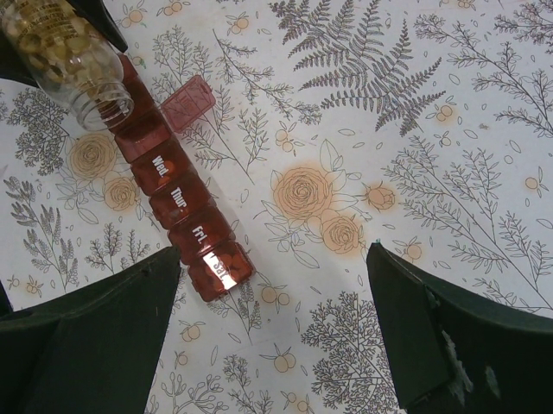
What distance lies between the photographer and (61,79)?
196 millimetres

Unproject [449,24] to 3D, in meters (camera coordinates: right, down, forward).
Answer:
(0.136, -0.147, 0.264)

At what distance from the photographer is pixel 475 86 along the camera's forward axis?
0.832 ft

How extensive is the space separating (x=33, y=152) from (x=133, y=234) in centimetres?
11.4

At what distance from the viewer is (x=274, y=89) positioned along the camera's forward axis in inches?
10.53

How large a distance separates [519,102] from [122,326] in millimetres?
294

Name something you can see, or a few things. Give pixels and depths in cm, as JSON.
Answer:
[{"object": "containers", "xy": [186, 216], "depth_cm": 23.0}]

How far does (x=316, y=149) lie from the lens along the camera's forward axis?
256 millimetres

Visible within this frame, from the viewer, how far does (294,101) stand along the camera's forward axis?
0.264 metres

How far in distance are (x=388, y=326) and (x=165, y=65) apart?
0.858 feet

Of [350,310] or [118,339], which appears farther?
[350,310]

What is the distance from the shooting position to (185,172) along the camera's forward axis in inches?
9.35

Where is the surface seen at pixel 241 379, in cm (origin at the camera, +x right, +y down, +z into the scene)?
(-2.4, 11.7, 23.3)

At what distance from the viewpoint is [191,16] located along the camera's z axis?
285 millimetres

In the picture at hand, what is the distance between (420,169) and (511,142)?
0.069 m

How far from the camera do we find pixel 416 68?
260mm

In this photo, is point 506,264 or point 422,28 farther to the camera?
point 422,28

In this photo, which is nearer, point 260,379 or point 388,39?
point 260,379
